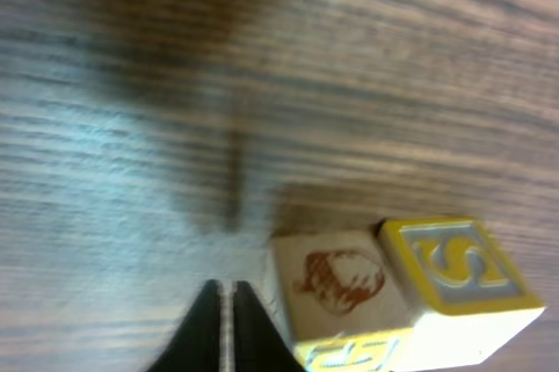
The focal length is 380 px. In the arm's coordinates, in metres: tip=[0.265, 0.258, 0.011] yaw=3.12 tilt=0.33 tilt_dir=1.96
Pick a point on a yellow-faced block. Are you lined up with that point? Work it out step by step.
Yellow-faced block: pixel (348, 311)
Going straight down, the gripper lands at: (217, 247)
Gap right in the image ≈ 0.029 m
Gap up in the image ≈ 0.003 m
Image right, in the arm's axes = (cos(yaw), sin(yaw)) = (cos(3.12), sin(3.12)) = (-1.000, 0.022)
Image up, in the arm's axes = (-sin(yaw), cos(yaw)) = (-0.022, -1.000)
Move = gap right × image right + gap up × image up = 0.029 × (-1.000, 0.022) + 0.003 × (-0.022, -1.000) = (-0.029, -0.002) m
New position = tip + move = (0.265, 0.258) + (-0.029, -0.002) = (0.236, 0.256) m
Length of the move = √((-0.029)² + (-0.002)²) = 0.029 m
Lined up (within 0.02 m)? 0.029 ≥ 0.02, so no
